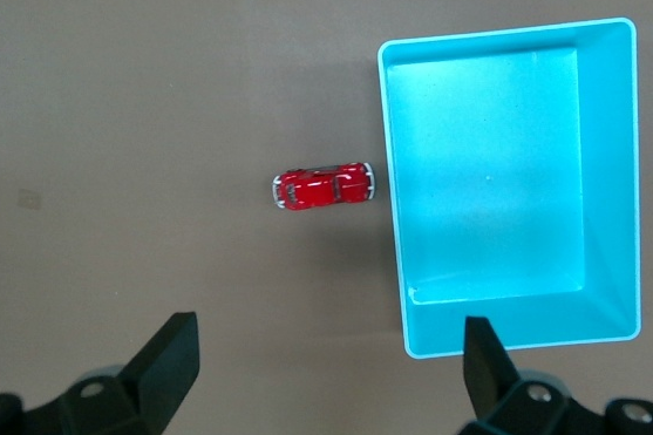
Input: To push the blue box at (511, 124) out of the shot without it ever being centred, should the camera turn left or right?
Output: left
Input: From the point of view of a person staring straight into this camera, is the blue box at (511, 124) toward their left or right?
Output: left
